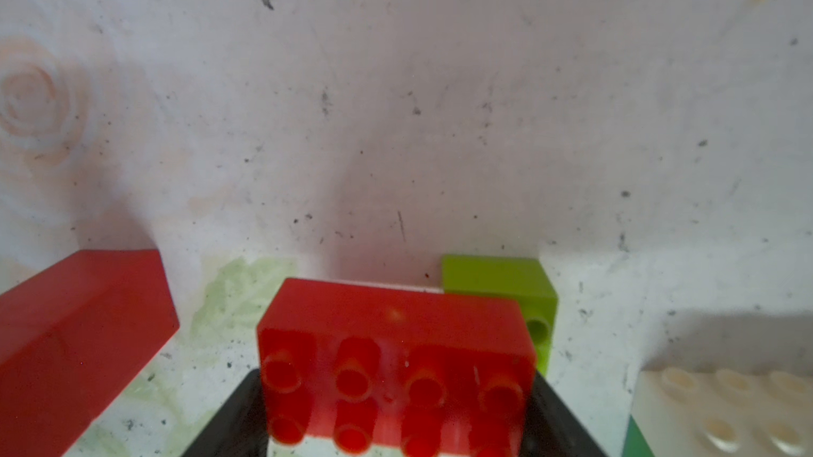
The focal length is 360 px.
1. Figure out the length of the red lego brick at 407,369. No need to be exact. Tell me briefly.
Measured end to end, the red lego brick at 407,369 is approximately 60 mm.
